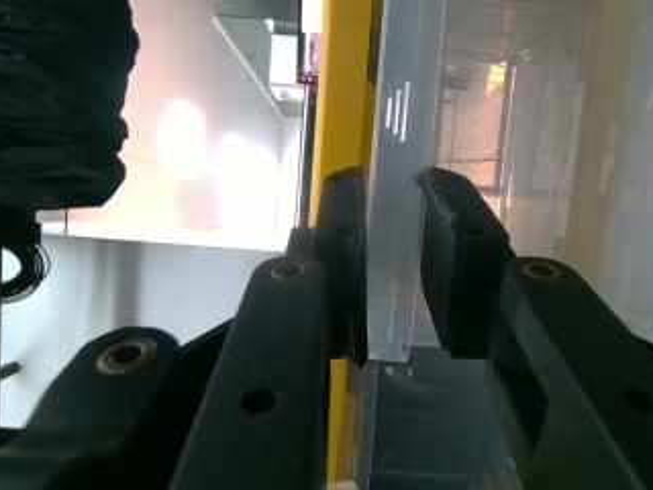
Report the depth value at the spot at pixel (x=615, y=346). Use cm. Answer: 6.1
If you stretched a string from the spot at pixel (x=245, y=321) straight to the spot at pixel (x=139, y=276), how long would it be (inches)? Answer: 68.5
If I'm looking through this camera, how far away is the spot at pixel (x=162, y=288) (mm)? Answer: 1675
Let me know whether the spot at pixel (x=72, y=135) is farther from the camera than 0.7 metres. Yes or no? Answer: yes
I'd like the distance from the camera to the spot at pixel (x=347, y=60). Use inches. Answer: 6.2
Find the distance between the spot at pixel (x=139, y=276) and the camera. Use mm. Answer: 1674
